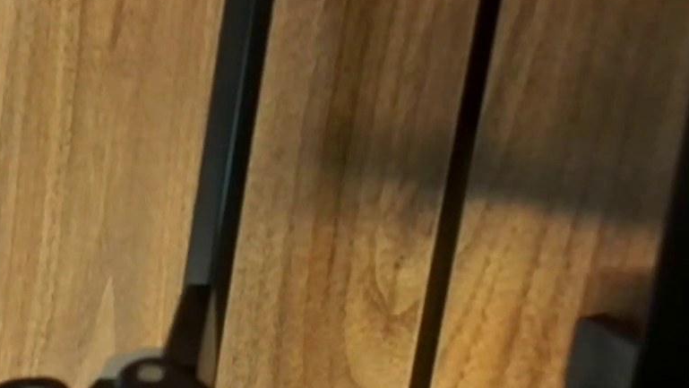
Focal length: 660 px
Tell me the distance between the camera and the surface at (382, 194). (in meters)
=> Approximately 0.187 m.
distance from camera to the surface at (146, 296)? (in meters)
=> Close to 0.225 m.
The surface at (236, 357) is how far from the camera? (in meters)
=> Approximately 0.205 m.
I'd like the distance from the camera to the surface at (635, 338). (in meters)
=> Its depth is about 0.138 m.
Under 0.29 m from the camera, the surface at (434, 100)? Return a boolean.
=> true
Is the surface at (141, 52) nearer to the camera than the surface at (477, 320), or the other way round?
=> That would be the surface at (477, 320).
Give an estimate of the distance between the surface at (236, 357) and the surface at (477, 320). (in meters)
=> About 0.078 m.
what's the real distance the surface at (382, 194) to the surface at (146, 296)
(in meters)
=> Approximately 0.096 m.
